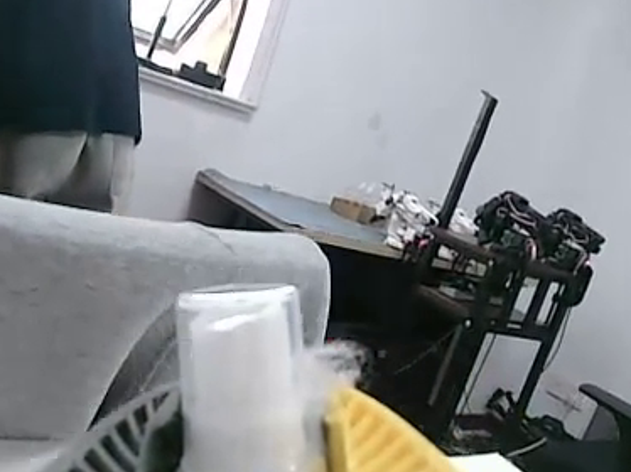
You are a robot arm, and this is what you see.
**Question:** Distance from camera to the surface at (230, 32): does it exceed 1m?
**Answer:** Yep.

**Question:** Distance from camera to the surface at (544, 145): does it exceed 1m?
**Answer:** Yep.

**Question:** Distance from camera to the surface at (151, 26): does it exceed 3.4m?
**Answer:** Nope.

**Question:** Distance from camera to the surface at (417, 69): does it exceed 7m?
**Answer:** Nope.

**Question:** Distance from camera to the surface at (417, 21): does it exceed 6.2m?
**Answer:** Nope.

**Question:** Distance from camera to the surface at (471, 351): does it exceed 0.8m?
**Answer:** Yep.

